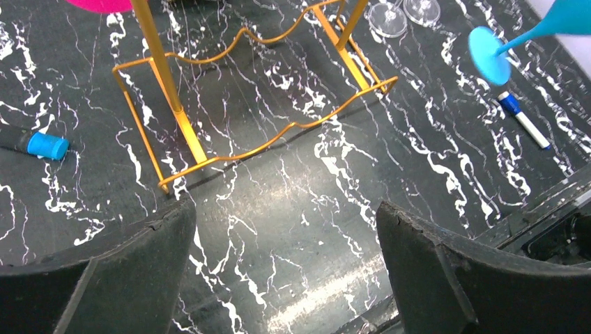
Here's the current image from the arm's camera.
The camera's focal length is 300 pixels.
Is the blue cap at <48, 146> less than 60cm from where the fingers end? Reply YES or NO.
YES
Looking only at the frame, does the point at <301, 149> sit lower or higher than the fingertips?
higher
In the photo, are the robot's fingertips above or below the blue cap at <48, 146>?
below
